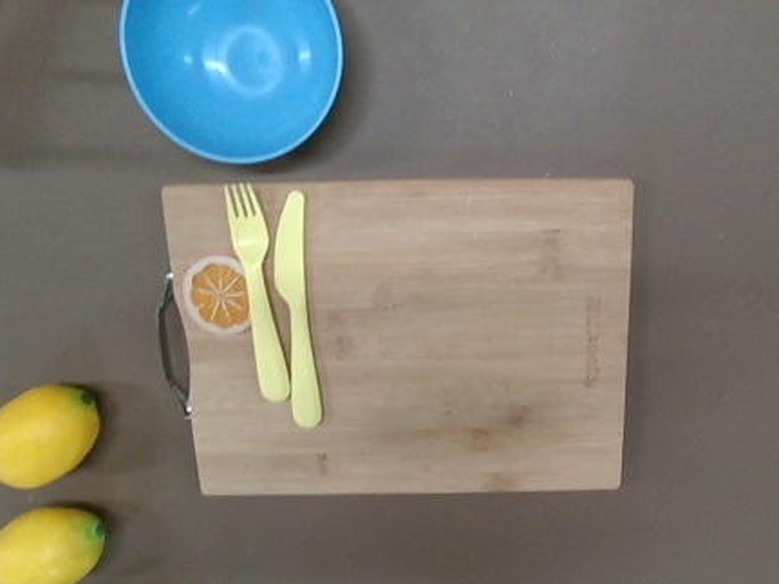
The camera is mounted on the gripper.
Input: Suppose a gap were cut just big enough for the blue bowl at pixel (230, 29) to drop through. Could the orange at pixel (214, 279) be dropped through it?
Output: yes
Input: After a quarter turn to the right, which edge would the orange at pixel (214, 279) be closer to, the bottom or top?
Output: top
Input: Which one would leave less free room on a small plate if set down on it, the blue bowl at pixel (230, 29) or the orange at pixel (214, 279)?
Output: the blue bowl
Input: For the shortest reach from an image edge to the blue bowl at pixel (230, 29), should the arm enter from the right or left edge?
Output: left
